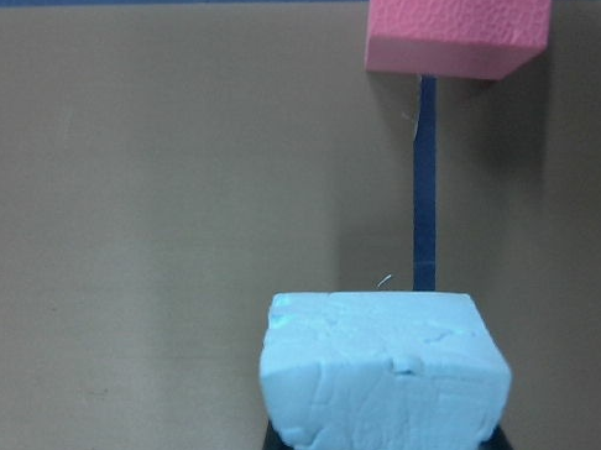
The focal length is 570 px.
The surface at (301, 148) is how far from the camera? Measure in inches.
approximately 10.0 in
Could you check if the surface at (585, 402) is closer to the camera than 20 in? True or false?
true
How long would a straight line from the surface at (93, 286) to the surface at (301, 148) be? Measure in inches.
approximately 4.4 in
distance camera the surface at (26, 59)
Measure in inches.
approximately 10.2 in
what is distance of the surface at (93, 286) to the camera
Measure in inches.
approximately 10.4 in
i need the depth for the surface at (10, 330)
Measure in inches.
approximately 10.6 in
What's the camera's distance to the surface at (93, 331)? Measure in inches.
approximately 10.5 in
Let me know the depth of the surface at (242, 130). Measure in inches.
approximately 10.0 in
